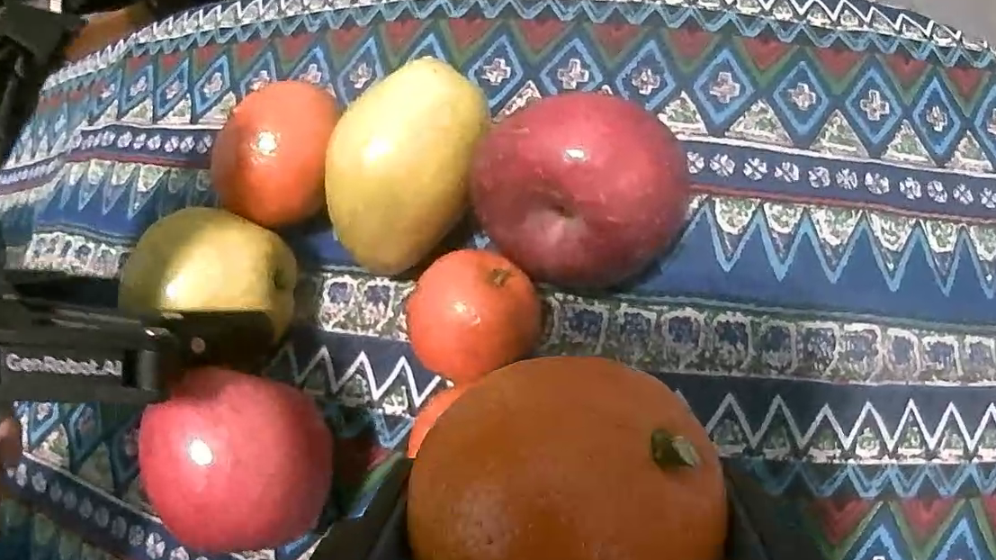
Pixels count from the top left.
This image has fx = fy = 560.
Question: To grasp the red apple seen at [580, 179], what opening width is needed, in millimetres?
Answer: Looks like 69 millimetres.

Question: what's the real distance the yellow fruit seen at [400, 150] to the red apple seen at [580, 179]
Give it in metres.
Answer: About 0.065 metres, straight-line.

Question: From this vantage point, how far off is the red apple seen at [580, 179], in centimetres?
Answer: It's about 16.3 centimetres away.

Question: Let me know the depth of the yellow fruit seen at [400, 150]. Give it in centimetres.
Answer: Depth: 17.8 centimetres.

